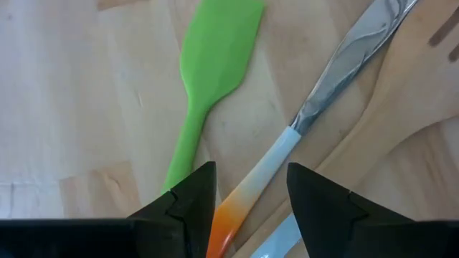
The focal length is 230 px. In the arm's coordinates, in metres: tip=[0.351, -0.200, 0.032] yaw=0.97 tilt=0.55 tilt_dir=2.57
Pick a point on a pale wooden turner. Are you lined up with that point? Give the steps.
Pale wooden turner: at (401, 129)
Going straight down, the gripper lands at: (250, 172)
Gap right in the picture ≈ 0.084 m
Gap up in the picture ≈ 0.024 m
Picture right, in the arm's axes = (cos(yaw), sin(yaw)) = (cos(0.97), sin(0.97)) = (0.565, 0.825)
Picture up, in the arm's axes = (-sin(yaw), cos(yaw)) = (-0.825, 0.565)
Move = gap right · picture right + gap up · picture up = 0.084 · (0.565, 0.825) + 0.024 · (-0.825, 0.565) = (0.028, 0.083) m
Target = tip + move = (0.351, -0.200) + (0.028, 0.083) = (0.379, -0.117) m
Distance to move = √(0.028² + 0.083²) = 0.088 m
Lined up (within 0.02 m)? 0.088 ≥ 0.02, so no
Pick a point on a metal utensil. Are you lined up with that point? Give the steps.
Metal utensil: at (282, 146)
Going straight down, the gripper lands at: (250, 172)
Gap right in the picture ≈ 0.018 m
Gap up in the picture ≈ 0.015 m
Picture right, in the arm's axes = (cos(yaw), sin(yaw)) = (cos(0.97), sin(0.97)) = (0.565, 0.825)
Picture up, in the arm's axes = (-sin(yaw), cos(yaw)) = (-0.825, 0.565)
Move = gap right · picture right + gap up · picture up = 0.018 · (0.565, 0.825) + 0.015 · (-0.825, 0.565) = (-0.002, 0.023) m
Target = tip + move = (0.351, -0.200) + (-0.002, 0.023) = (0.349, -0.177) m
Distance to move = √((-0.002)² + 0.023²) = 0.023 m
Lined up (within 0.02 m)? 0.023 ≥ 0.02, so no
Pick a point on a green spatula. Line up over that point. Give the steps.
Green spatula: at (208, 79)
Going straight down, the gripper lands at: (250, 172)
Gap right in the picture ≈ -0.023 m
Gap up in the picture ≈ 0.052 m
Picture right, in the arm's axes = (cos(yaw), sin(yaw)) = (cos(0.97), sin(0.97)) = (0.565, 0.825)
Picture up, in the arm's axes = (-sin(yaw), cos(yaw)) = (-0.825, 0.565)
Move = gap right · picture right + gap up · picture up = -0.023 · (0.565, 0.825) + 0.052 · (-0.825, 0.565) = (-0.056, 0.010) m
Target = tip + move = (0.351, -0.200) + (-0.056, 0.010) = (0.295, -0.190) m
Distance to move = √((-0.056)² + 0.010²) = 0.057 m
Lined up already (within 0.02 m)? 0.057 ≥ 0.02, so no
